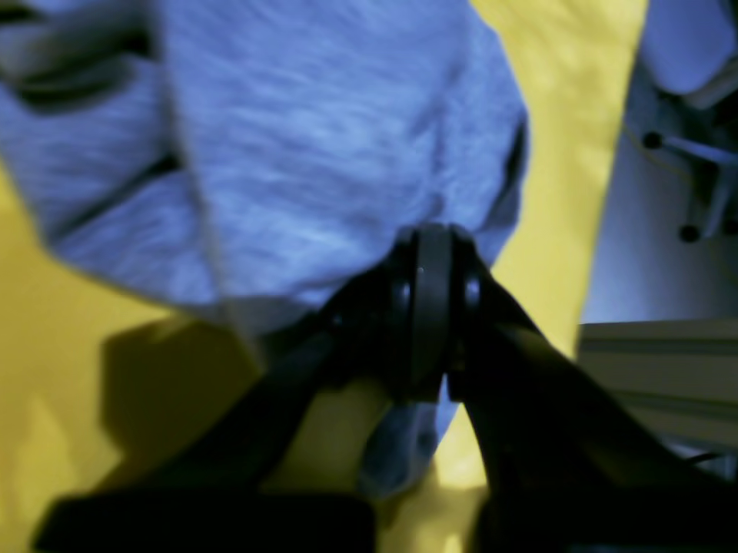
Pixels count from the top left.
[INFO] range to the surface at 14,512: 9.2 centimeters
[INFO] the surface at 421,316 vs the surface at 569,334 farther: the surface at 569,334
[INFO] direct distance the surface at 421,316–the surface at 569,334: 10.8 centimeters
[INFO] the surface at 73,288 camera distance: 10.0 centimeters
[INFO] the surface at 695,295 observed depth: 155.8 centimeters
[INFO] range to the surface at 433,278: 9.3 centimeters
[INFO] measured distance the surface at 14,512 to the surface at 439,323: 9.5 centimeters
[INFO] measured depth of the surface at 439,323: 9.2 centimeters
